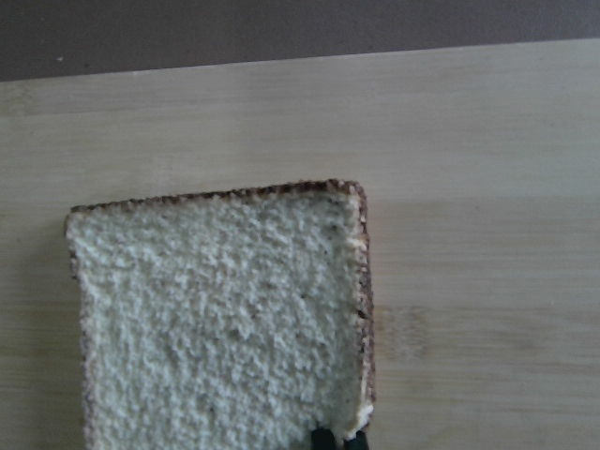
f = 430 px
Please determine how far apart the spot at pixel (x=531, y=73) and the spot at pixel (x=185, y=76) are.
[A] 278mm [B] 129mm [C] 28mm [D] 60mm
B
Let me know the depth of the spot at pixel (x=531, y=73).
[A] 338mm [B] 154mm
B
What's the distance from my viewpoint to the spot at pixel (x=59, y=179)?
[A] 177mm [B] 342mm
A
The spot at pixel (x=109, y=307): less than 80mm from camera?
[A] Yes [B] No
B
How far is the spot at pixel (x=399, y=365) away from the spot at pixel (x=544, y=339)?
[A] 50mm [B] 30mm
A
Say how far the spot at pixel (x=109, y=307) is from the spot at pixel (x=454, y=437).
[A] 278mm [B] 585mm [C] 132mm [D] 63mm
C
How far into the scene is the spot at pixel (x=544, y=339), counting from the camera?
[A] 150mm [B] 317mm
A
